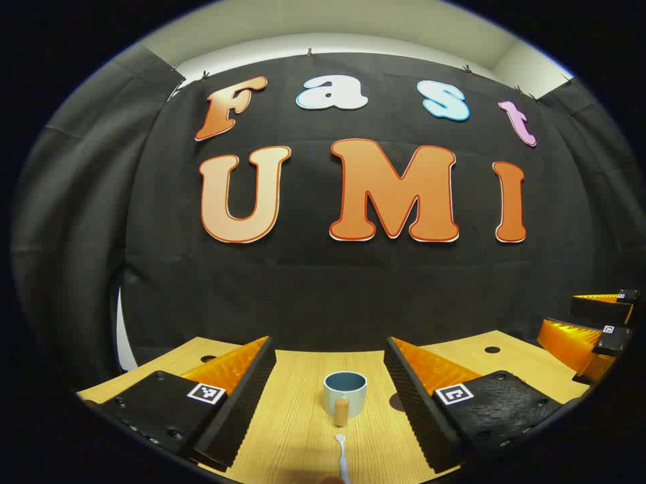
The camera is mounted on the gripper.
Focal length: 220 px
Prompt: How much more remote from the camera is the spot at pixel column 477, row 292 than the spot at pixel column 307, row 408?
Response: ~24.7 centimetres

Prompt: Say the depth of the cup seen at column 344, row 393.
Response: ~26.7 centimetres

Prompt: Quick one: depth of the spot at pixel column 190, row 159?
Response: ~60.7 centimetres

Prompt: If you measured from the camera, would the spot at pixel column 433, row 362 or the spot at pixel column 390, row 262 be closer?
Response: the spot at pixel column 433, row 362

Prompt: Find the real distance, not the image one, between the cup seen at column 344, row 393 and the spot at pixel column 477, row 292.
Response: ~55.0 centimetres

Prompt: How far does the camera sit from the spot at pixel column 484, row 234?
Response: ~54.0 centimetres

Prompt: How far away from the viewer does the spot at pixel column 297, row 330 sit?
Response: ~55.4 centimetres

Prompt: How far is the spot at pixel column 297, row 330 to the spot at pixel column 433, row 362?
Response: ~52.9 centimetres

